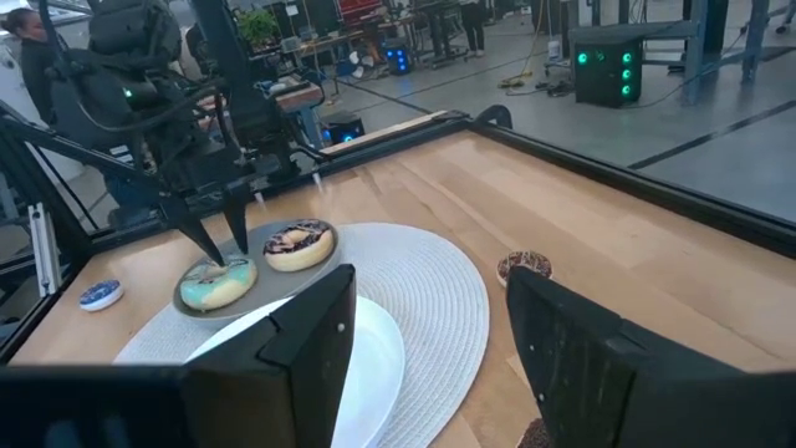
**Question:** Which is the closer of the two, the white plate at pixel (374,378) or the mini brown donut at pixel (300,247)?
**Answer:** Looks like the white plate.

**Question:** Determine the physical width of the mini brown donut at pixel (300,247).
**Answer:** Around 0.078 m across.

